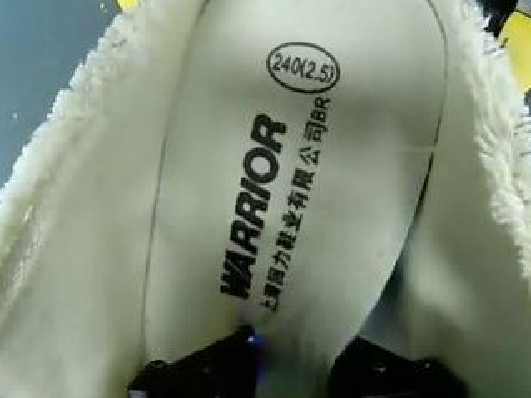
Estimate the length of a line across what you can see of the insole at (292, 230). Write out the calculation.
Physical size ≈ 6.5 cm
Endpoints: (159, 194), (397, 260)
Size in pixels = √((397 − 159)² + (260 − 194)²) = 247 px
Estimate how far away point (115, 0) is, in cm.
10.7
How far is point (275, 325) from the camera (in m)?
0.10
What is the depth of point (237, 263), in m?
0.09
